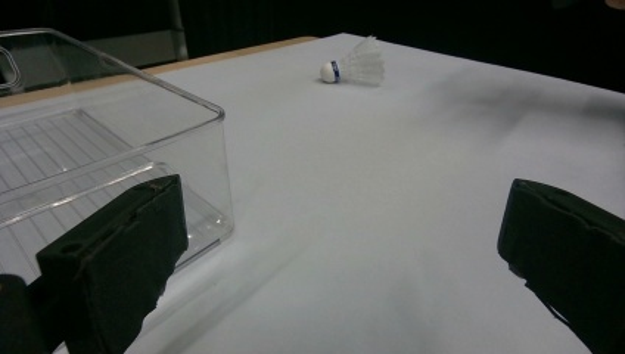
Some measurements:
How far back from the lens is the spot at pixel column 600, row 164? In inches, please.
The depth is 11.5 inches.
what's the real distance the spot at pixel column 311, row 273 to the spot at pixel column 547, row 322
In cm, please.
Around 12.1 centimeters.
